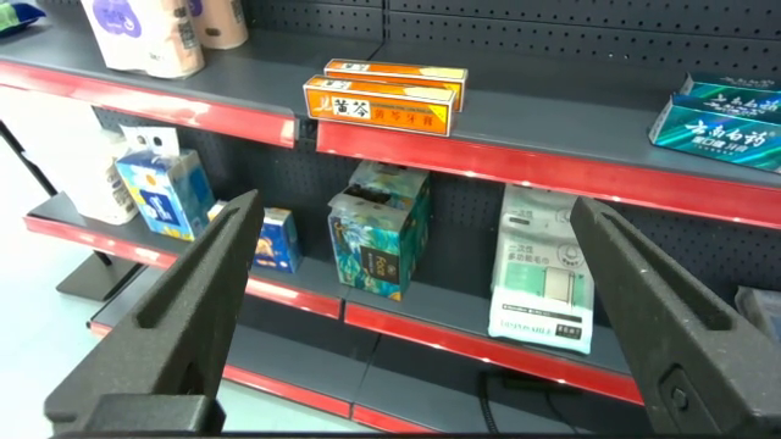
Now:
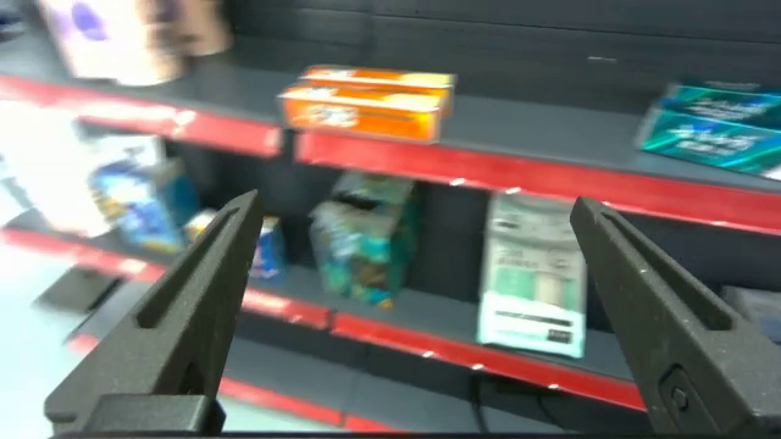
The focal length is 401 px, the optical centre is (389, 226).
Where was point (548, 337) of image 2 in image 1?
[556, 332]
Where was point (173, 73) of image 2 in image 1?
[194, 66]
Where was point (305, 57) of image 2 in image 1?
[322, 51]
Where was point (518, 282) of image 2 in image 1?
[527, 277]
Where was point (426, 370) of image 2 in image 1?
[436, 361]
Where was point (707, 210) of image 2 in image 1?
[720, 206]
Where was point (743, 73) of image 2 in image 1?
[762, 70]
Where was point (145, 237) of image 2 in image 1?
[162, 226]
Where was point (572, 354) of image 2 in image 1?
[581, 349]
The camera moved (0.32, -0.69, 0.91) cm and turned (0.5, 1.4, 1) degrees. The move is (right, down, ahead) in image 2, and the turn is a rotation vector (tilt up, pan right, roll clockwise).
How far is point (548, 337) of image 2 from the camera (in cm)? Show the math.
Same point in image 1: (556, 332)
Lens distortion: small
Corrected for the turn = (556, 332) rotated by (-0.5, -1.4, -1) degrees = (547, 332)
Shift in y = 332 - 337 = -5 px, too small to triangulate
Depth ≈ 68.5 cm
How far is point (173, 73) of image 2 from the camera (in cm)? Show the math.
Same point in image 1: (194, 66)
Lens distortion: small
Corrected for the turn = (194, 66) rotated by (-0.5, -1.4, -1) degrees = (180, 72)
Shift in x = 180 - 173 = 7 px, too small to triangulate
Depth ≈ 57.8 cm
